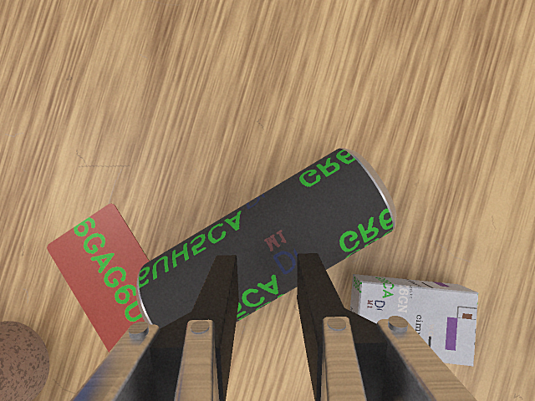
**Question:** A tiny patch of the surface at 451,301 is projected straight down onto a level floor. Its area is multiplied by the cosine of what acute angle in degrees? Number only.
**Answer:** 0

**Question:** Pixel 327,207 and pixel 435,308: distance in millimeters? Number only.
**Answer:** 90

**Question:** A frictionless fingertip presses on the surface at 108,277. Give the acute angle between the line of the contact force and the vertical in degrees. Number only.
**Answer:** 0

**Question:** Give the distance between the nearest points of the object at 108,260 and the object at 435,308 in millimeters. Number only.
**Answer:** 107

